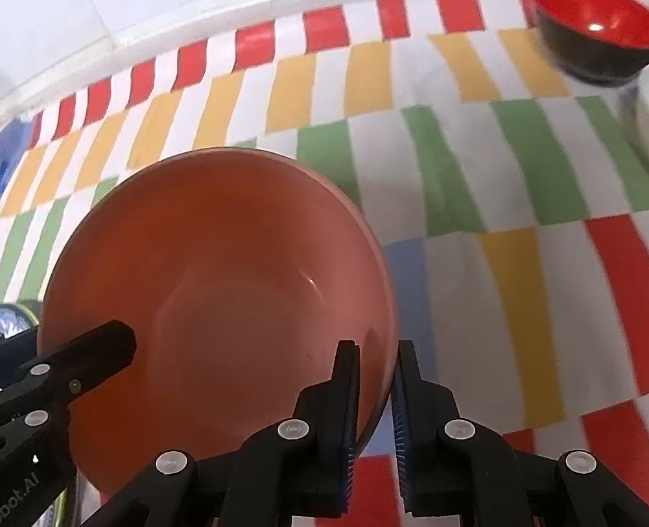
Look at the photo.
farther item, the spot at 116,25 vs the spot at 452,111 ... the spot at 116,25
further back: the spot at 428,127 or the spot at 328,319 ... the spot at 428,127
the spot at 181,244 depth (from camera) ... 17cm
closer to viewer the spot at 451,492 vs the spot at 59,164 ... the spot at 451,492
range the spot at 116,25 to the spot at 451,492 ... 53cm
